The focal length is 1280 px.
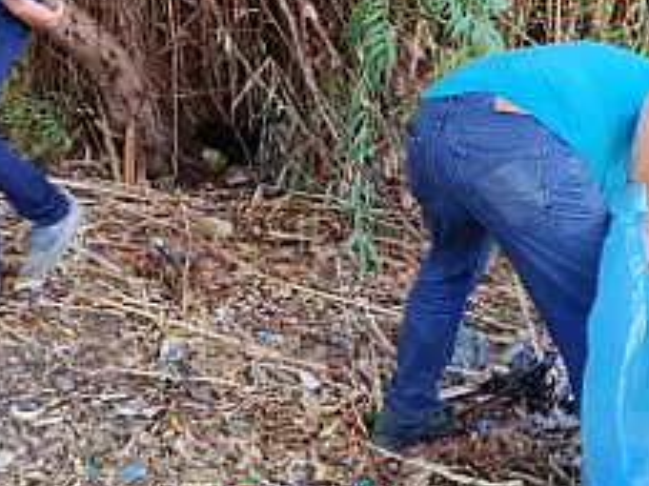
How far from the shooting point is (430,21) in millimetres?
2747

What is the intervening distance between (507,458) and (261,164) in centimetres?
123

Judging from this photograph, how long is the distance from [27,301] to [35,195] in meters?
0.23

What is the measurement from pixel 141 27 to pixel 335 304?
0.88 m

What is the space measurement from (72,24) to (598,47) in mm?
1440

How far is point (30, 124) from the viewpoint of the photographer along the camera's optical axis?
3329 mm

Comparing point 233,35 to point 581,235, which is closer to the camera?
point 581,235

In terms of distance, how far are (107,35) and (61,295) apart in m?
0.70

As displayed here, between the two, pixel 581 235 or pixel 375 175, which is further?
pixel 375 175

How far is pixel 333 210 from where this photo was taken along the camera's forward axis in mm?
3090

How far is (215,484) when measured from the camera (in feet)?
7.13

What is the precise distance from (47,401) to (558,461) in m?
0.92

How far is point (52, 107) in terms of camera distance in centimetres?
333

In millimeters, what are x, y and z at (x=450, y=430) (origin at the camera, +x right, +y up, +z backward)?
(220, -324, -2290)

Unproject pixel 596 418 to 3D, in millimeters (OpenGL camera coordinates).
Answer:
(367, -234, -1765)

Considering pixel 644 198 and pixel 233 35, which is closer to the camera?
pixel 644 198

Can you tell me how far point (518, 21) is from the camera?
2.76 m

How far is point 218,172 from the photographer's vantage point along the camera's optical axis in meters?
3.32

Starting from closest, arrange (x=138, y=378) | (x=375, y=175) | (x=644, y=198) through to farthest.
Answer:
1. (x=644, y=198)
2. (x=138, y=378)
3. (x=375, y=175)

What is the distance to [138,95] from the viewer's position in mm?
3164

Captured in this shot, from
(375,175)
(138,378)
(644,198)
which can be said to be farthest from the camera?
(375,175)

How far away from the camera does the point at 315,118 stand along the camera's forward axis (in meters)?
3.07

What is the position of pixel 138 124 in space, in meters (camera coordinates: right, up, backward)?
(-0.47, 0.30, -3.20)
